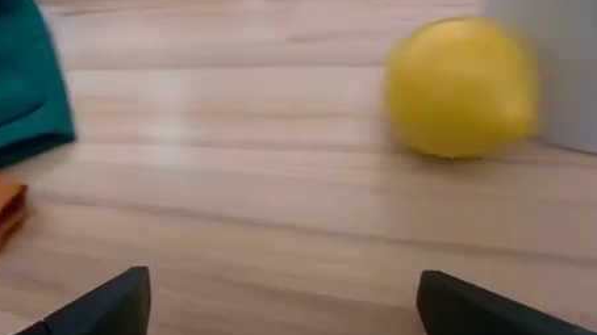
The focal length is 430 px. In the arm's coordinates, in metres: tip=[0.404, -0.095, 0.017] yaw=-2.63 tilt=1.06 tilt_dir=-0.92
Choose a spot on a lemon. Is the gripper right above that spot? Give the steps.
Lemon: pixel (460, 84)
Spot straight below the gripper: (293, 326)
Offset right in the image ≈ 0.059 m
Offset up in the image ≈ 0.056 m
Image right, in the arm's axes = (cos(yaw), sin(yaw)) = (cos(-2.63), sin(-2.63)) = (-0.872, -0.490)
Image up, in the arm's axes = (-sin(yaw), cos(yaw)) = (0.490, -0.872)
Move = offset right × image right + offset up × image up = 0.059 × (-0.872, -0.490) + 0.056 × (0.490, -0.872) = (-0.024, -0.078) m
Target = tip + move = (0.404, -0.095) + (-0.024, -0.078) = (0.380, -0.173) m
Length of the move = √((-0.024)² + (-0.078)²) = 0.082 m
Lined up (within 0.02 m)? 0.082 ≥ 0.02, so no
